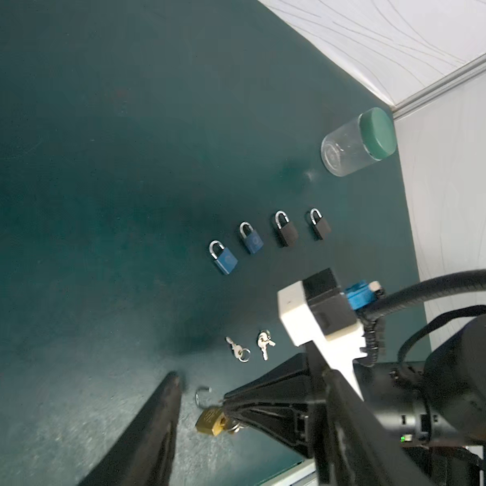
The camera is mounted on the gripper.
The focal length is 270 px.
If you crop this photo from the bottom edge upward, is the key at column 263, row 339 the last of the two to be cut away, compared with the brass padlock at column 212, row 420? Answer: Yes
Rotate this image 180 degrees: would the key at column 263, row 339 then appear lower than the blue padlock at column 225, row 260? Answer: No
